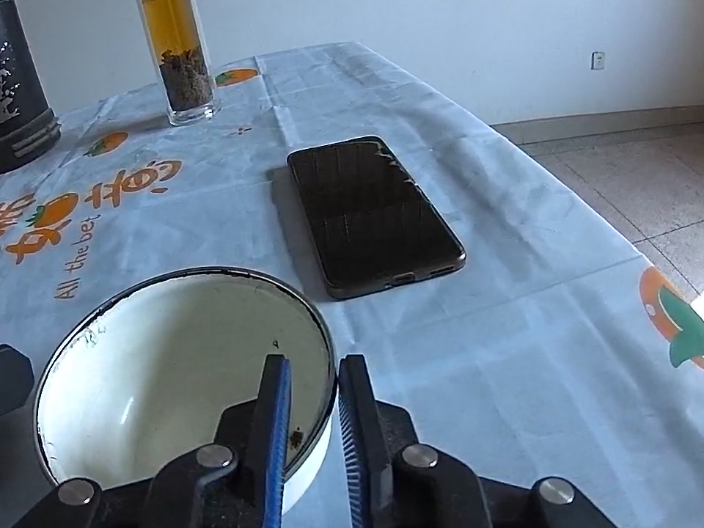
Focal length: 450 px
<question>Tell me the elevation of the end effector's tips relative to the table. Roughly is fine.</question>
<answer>5 cm</answer>
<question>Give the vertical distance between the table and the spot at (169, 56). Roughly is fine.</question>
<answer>8 cm</answer>
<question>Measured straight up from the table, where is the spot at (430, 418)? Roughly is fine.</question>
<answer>0 cm</answer>
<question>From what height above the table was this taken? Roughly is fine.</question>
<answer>15 cm</answer>
